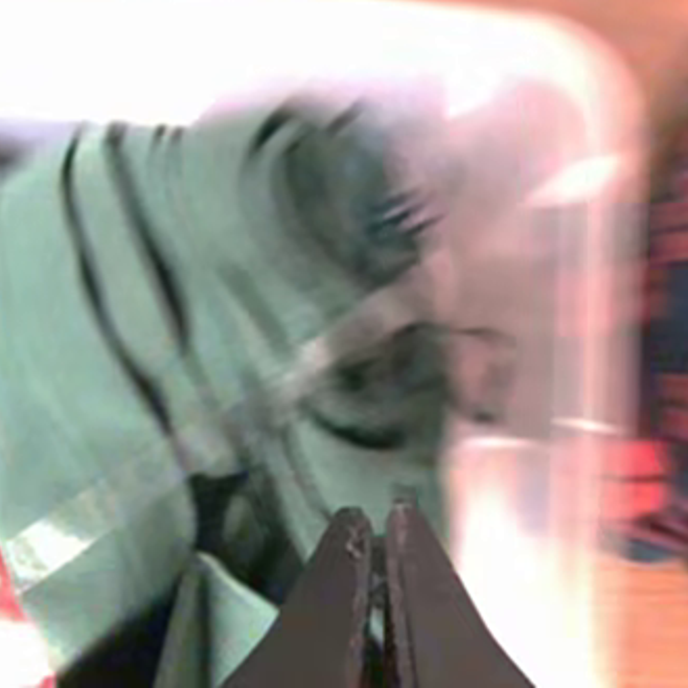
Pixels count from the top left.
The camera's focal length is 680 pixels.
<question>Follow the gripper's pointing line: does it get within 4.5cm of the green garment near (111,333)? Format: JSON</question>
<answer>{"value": false}</answer>
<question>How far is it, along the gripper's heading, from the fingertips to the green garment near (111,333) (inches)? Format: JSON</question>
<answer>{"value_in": 3.9}</answer>
